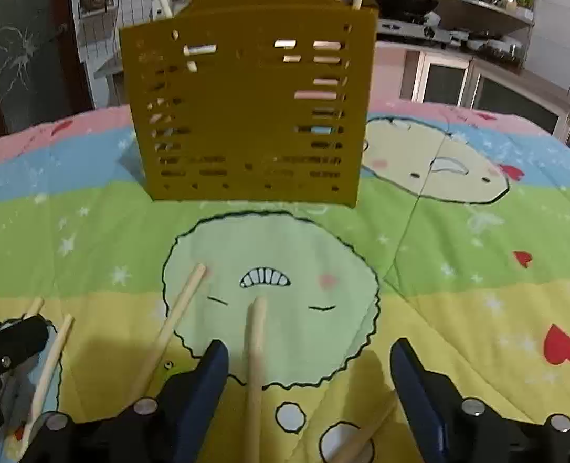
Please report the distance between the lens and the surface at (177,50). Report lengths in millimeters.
About 160mm.

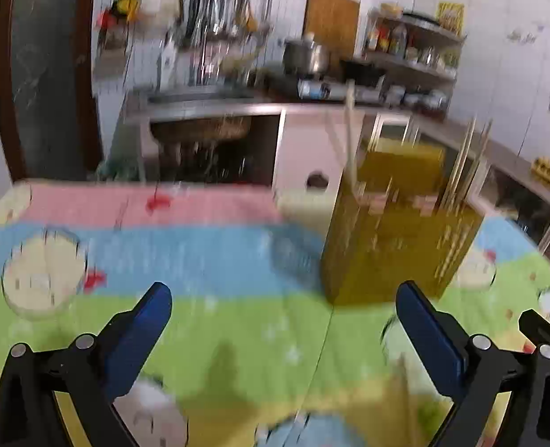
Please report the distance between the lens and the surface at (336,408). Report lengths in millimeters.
About 191mm.

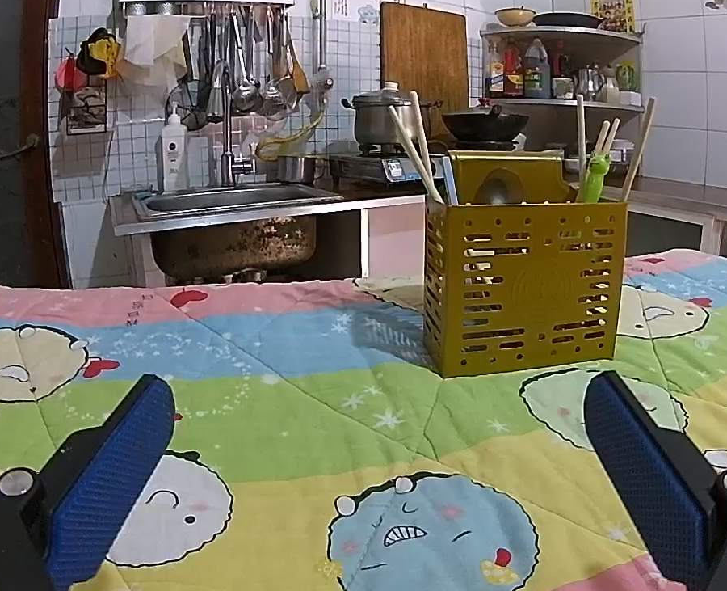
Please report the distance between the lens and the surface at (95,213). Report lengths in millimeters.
About 1430mm.

